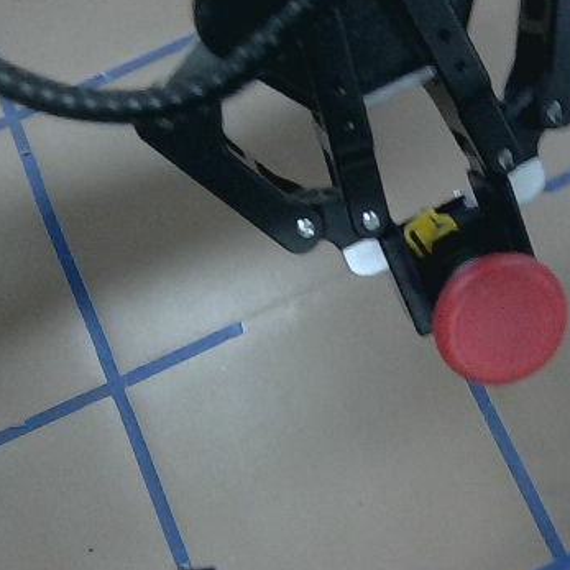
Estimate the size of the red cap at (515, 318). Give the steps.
Actual span ≈ 4.1 cm
Edge pixels: (434, 318), (567, 318)
Apparent span = 567 - 434 = 133 px
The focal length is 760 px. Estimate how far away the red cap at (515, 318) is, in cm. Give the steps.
Depth = focal length × actual span / apparent span = 760 × 4.1 / 133 = 23.4 cm
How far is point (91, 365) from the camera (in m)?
0.575
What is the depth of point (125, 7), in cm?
66.2
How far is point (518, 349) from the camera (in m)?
0.233
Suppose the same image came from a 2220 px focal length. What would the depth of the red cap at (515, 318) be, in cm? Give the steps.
Depth = focal length × actual span / apparent span = 2220 × 4.1 / 133 = 68.4 cm
